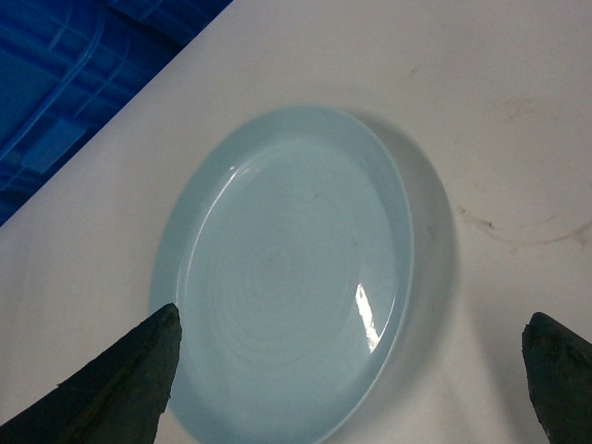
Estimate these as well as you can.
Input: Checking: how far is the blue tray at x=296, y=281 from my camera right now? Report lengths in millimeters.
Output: 222
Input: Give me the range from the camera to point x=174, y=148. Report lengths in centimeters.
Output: 35.0
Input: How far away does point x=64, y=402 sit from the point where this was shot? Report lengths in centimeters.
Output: 6.8
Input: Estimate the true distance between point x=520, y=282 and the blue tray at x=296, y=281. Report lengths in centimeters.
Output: 11.0
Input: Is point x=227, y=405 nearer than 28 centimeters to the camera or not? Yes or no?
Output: Yes.
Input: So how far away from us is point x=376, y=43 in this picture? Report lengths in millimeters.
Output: 239
